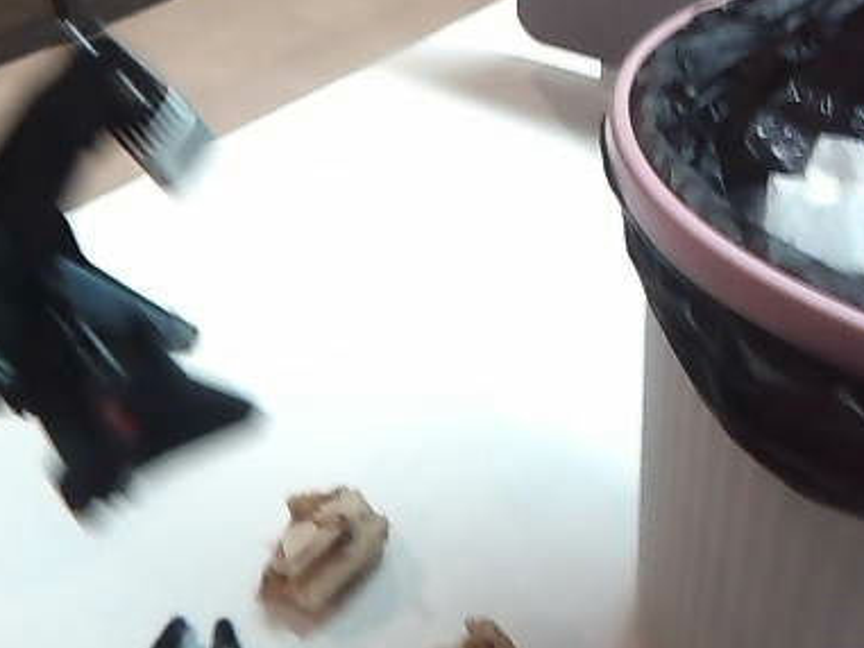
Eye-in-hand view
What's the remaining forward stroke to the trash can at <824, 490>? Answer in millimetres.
135 millimetres

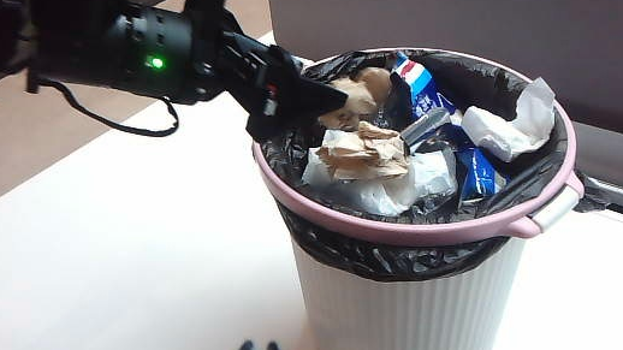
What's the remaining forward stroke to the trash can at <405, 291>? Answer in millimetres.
218 millimetres

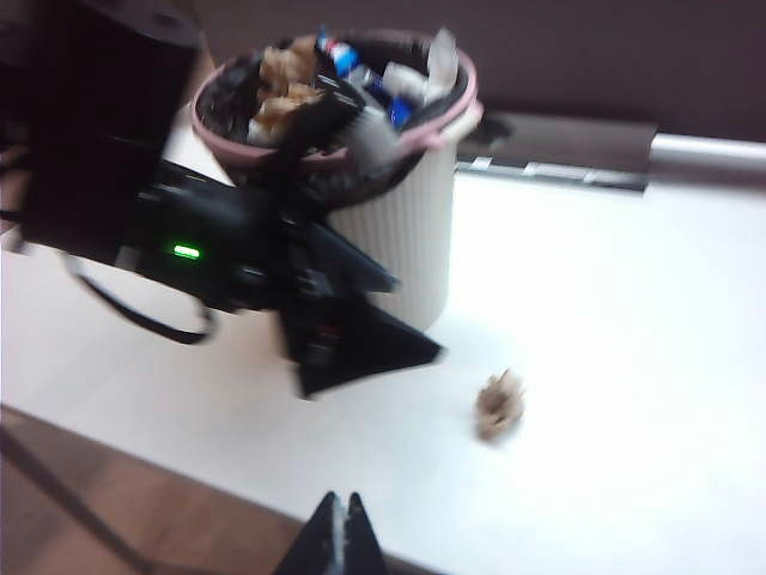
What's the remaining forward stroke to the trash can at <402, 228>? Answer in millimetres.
366 millimetres

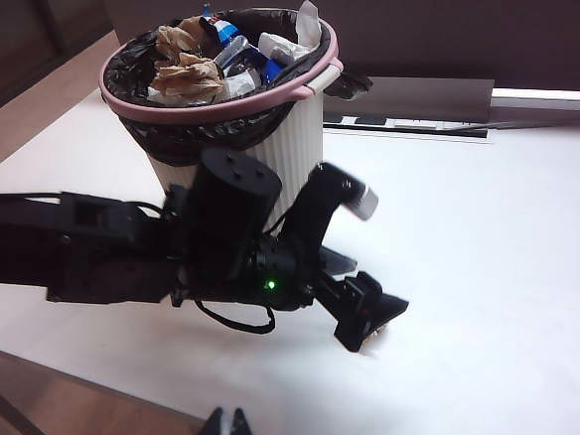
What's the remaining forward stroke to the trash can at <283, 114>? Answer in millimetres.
342 millimetres

